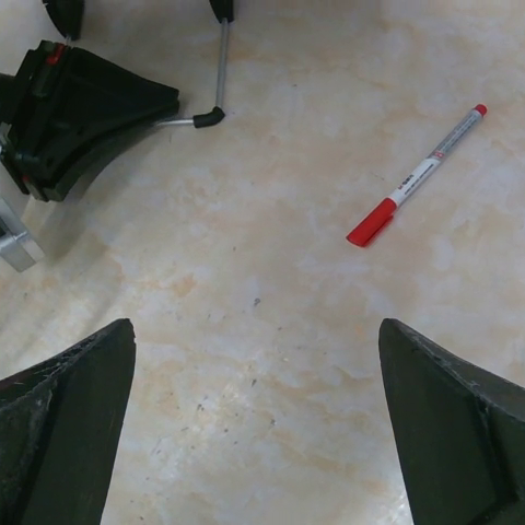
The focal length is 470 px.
Along the gripper's pointing direction, how far is the fingertip plane from the red-capped marker pen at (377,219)? About 0.159 metres.
how far is the red-capped marker pen off the gripper centerline, left or right? 0.080 metres right, roughly.
